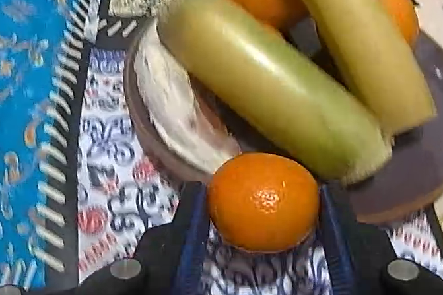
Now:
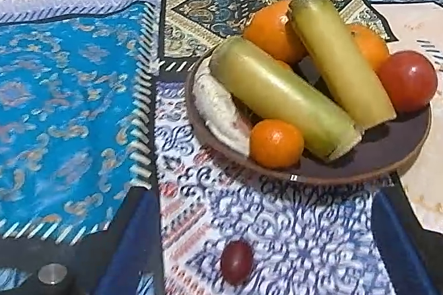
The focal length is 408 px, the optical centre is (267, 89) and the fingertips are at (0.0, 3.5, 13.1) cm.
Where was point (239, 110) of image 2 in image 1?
[199, 98]
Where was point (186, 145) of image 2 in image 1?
[123, 149]
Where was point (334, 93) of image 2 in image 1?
[347, 75]
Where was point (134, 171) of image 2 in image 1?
[42, 191]
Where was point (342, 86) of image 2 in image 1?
[361, 65]
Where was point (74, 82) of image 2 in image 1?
out of view
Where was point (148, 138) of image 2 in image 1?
[66, 138]
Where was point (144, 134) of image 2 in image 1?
[62, 133]
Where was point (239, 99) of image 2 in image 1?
[201, 80]
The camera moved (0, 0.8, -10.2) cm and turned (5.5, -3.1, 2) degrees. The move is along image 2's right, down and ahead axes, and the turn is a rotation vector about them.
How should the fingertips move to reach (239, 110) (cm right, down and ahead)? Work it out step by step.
In image 1: (199, 98)
Lens distortion: small
Without the rotation = (199, 98) rotated by (-5.5, 3.1, -2) degrees = (222, 139)
Parallax in y = 139 - 110 = 29 px
Pixels from centre = 139 - 89 = 50 px
Depth = (focal length * move down - pixels from centre * move ahead) / parallax = (408 * 0.8 - 50 * (-10.2)) / 29 = (326.4 - (-510)) / 29 = 836.4 / 29 = 28.8 cm
Right of the camera = (x - centre x) * depth / focal length = (239 - 267) * 28.8 / 408 = -2.0 cm
Down from the camera = (y - centre y) * depth / focal length = (110 - 89) * 28.8 / 408 = 1.5 cm
Offset = (right, down, depth) - fingertips = (-2.0, 1.5, 28.8) - (0.0, 3.5, 13.1) = (-2.0, -2.0, 15.7) cm
Between the fingers? no
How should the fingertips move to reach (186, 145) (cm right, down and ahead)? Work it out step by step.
In image 1: (123, 149)
Lens distortion: small
Without the rotation = (123, 149) rotated by (-5.5, 3.1, -2) degrees = (148, 193)
Parallax in y = 193 - 145 = 48 px
Pixels from centre = 193 - 89 = 104 px
Depth = (focal length * move down - pixels from centre * move ahead) / parallax = (408 * 0.8 - 104 * (-10.2)) / 48 = (326.4 - (-1060.8)) / 48 = 1387.2 / 48 = 28.9 cm
Right of the camera ≈ -5.9 cm
Down from the camera ≈ 4.1 cm
Offset = (right, down, depth) - fingertips = (-5.9, 4.1, 28.9) - (0.0, 3.5, 13.1) = (-5.9, 0.6, 15.8) cm
Between the fingers? no
